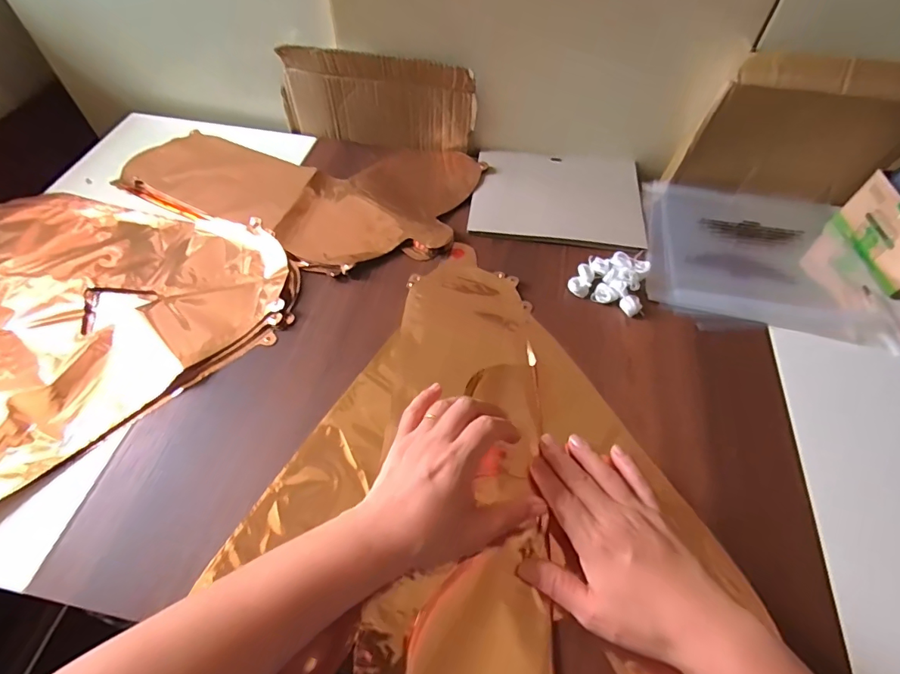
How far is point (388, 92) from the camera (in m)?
0.580
